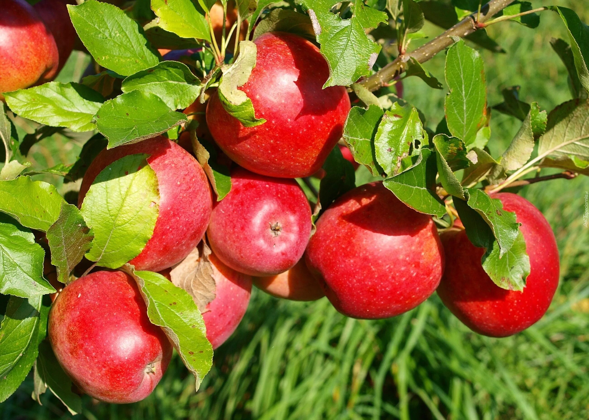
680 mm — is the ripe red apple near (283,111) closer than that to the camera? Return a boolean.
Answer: True
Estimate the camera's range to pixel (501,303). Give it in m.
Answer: 0.483 m
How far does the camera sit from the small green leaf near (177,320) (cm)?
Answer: 40.4 cm
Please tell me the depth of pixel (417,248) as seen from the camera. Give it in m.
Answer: 0.458 m
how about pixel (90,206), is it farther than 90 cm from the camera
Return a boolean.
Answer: False
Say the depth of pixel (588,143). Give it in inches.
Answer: 18.2 in
